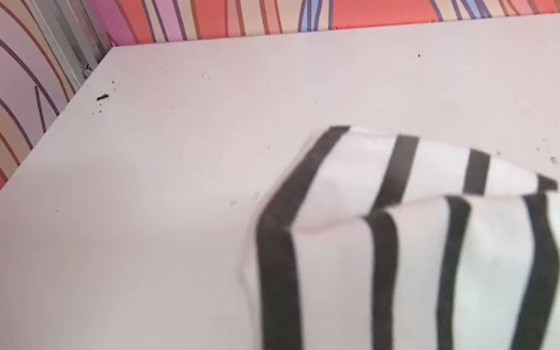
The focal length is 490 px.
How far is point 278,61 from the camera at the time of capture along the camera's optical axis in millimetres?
387

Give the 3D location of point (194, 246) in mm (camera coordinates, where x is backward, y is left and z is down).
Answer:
(-260, 43, 37)

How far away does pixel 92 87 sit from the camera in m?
0.416

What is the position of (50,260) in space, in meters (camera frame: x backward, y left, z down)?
(-0.276, 0.121, 0.045)

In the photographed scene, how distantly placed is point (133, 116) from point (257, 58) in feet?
0.330

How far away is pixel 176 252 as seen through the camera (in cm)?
26.0

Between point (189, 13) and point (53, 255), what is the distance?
268 millimetres

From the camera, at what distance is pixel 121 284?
0.251m

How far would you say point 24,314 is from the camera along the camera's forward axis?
0.820 feet

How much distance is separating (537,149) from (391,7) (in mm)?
213

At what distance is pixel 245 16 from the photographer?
18.31 inches

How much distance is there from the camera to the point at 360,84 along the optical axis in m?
0.343

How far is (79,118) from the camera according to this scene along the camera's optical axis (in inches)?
15.13

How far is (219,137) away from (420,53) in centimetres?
15.5

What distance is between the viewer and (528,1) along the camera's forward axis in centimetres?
40.0

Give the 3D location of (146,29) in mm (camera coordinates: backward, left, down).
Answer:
(-496, 118, -121)
